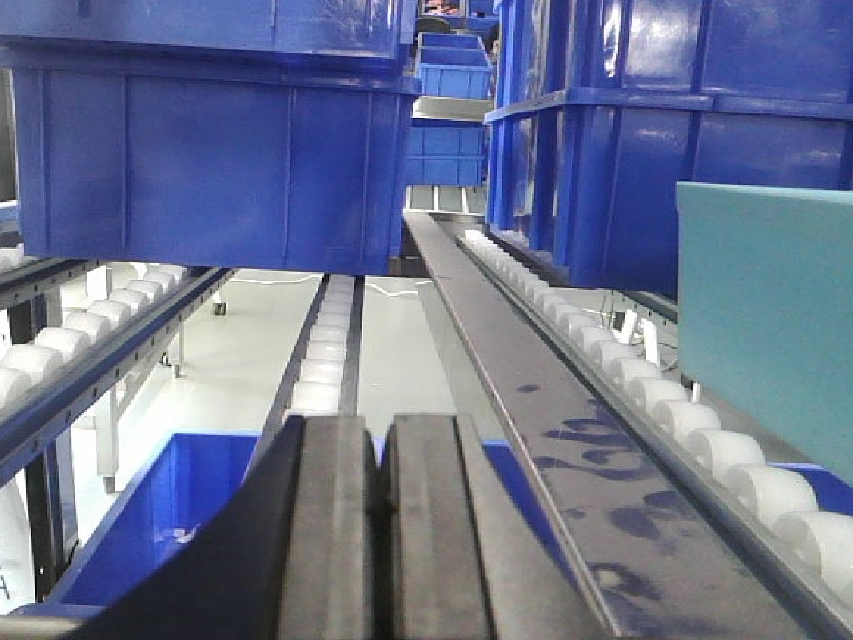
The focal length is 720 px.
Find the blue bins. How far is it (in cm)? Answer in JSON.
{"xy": [208, 184], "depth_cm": 61.1}
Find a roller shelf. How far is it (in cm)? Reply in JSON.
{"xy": [46, 347], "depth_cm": 43.3}
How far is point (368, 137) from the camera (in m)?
0.606
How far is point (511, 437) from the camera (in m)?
0.313
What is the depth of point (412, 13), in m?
0.552
